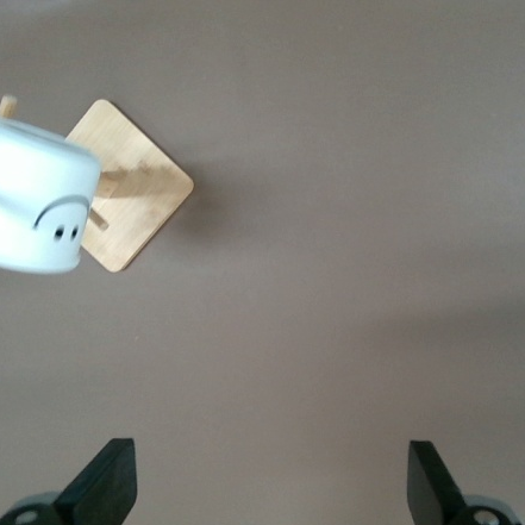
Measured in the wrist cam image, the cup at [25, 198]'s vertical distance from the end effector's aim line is 11.2 cm up.
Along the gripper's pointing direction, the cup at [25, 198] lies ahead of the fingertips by 15.5 cm.
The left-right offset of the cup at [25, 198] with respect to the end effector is 17.7 cm to the left.
